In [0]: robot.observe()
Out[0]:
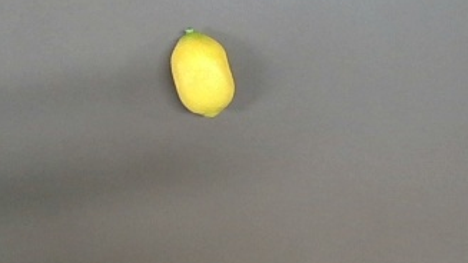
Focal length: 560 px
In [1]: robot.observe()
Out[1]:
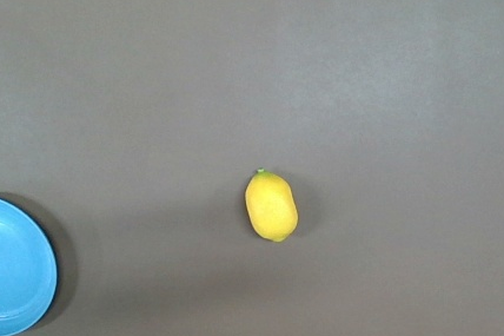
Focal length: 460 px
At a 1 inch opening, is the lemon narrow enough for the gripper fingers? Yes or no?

No

